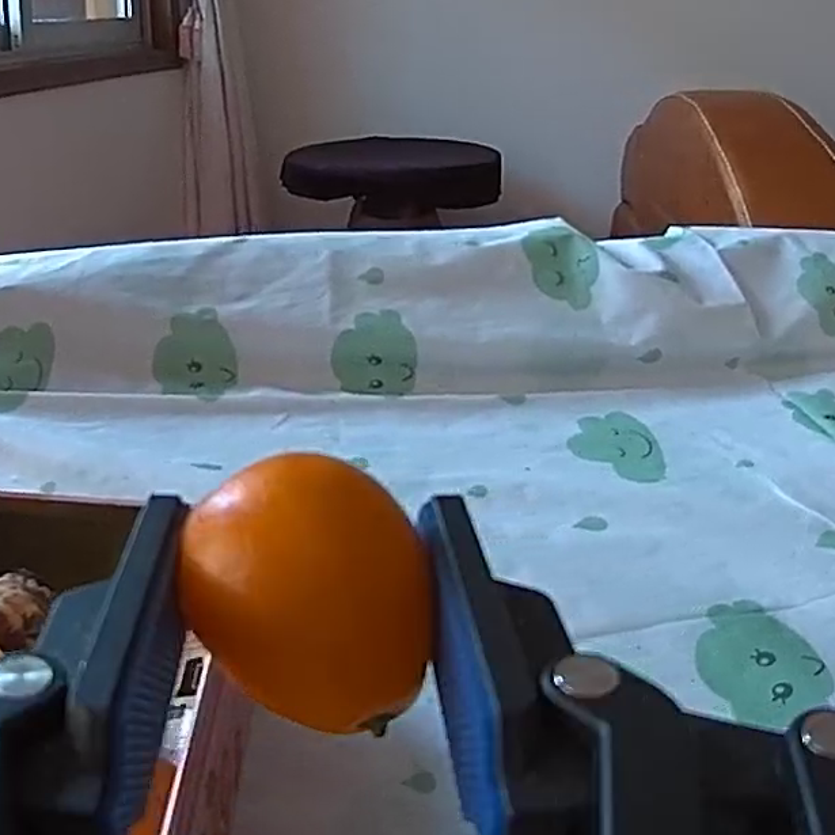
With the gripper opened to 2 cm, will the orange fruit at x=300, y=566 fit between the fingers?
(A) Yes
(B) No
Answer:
B
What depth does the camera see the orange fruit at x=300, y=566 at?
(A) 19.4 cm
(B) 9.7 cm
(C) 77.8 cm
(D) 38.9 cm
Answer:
B
